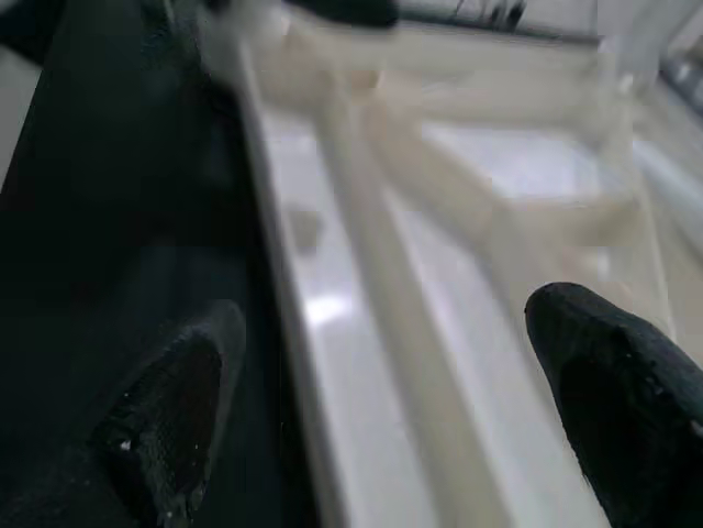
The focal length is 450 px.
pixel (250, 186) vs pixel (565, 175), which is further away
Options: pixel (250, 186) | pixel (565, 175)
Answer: pixel (565, 175)
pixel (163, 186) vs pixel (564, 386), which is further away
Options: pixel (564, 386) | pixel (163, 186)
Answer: pixel (163, 186)
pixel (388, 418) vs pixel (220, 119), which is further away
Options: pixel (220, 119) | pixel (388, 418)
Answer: pixel (220, 119)
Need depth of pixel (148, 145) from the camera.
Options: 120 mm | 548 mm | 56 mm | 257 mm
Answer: 257 mm
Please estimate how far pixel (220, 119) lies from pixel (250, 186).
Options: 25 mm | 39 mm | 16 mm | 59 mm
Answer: 59 mm
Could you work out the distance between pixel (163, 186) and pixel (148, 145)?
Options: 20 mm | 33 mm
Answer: 33 mm
